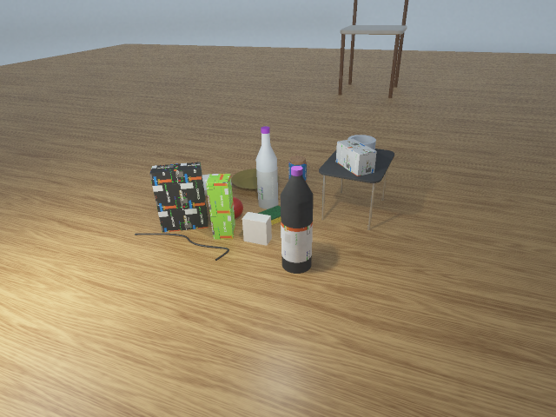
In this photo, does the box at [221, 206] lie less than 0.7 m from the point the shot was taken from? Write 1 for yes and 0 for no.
0
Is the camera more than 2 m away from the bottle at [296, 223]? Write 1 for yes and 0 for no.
0
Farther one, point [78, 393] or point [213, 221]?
point [213, 221]
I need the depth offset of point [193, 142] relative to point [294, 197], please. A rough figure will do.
1.1 m
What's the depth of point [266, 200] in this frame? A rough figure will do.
1.4 m
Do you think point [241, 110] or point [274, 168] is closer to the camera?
point [274, 168]
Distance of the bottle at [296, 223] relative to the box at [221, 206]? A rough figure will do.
0.3 m
